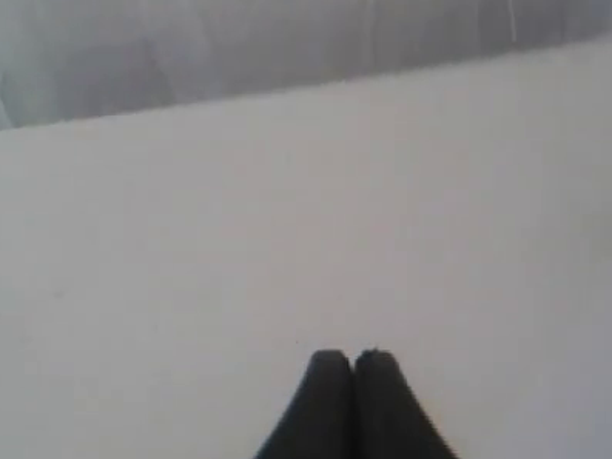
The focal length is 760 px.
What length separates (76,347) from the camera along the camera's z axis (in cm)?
38.2

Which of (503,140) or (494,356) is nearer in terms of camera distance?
(494,356)

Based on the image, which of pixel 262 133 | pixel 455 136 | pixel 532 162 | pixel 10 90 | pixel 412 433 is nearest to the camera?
pixel 412 433

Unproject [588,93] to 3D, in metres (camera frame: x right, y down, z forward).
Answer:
(0.199, -0.096, 0.526)

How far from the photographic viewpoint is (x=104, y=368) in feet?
1.198

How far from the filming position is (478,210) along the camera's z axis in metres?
0.418

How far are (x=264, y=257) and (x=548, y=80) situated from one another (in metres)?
0.276

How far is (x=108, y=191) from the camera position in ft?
1.695

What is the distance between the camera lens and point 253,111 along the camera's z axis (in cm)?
59.6

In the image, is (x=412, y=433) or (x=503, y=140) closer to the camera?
(x=412, y=433)

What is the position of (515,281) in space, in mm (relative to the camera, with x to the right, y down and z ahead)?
(101, 25, 361)

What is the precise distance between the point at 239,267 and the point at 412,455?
33.1cm

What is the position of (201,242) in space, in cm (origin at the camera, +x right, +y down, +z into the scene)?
(-6.0, 0.7, 44.2)

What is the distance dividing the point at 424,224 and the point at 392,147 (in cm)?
10.2

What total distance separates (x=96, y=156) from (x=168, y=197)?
4.18 inches

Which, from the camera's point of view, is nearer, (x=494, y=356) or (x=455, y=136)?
(x=494, y=356)

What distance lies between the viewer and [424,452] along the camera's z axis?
87 millimetres

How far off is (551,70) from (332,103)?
170mm

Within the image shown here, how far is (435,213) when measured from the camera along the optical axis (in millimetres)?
424

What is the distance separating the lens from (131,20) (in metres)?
0.600

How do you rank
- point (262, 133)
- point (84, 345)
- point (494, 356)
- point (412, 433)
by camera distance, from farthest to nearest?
point (262, 133)
point (84, 345)
point (494, 356)
point (412, 433)

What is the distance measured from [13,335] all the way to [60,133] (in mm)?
260

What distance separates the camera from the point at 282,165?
0.507 m
